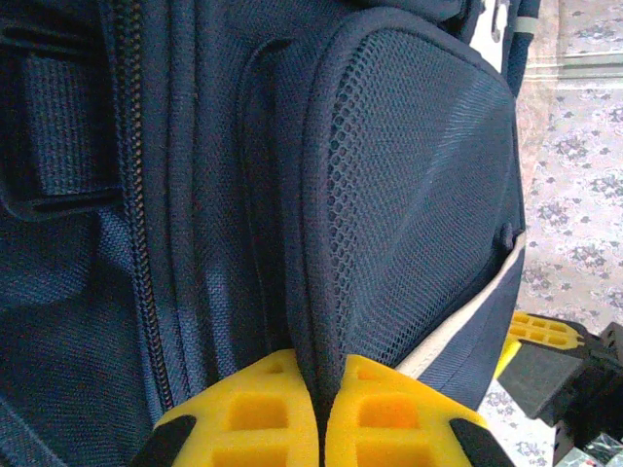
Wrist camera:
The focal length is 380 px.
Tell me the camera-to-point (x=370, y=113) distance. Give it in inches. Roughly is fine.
3 inches
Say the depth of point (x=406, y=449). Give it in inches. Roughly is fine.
2 inches
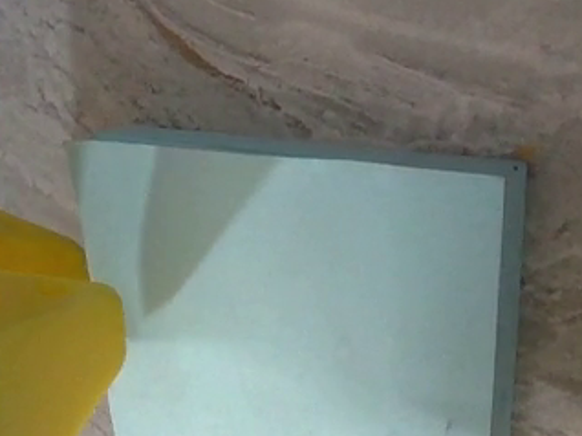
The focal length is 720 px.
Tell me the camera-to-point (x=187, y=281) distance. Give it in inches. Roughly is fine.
5 inches
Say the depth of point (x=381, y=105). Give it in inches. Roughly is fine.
4 inches
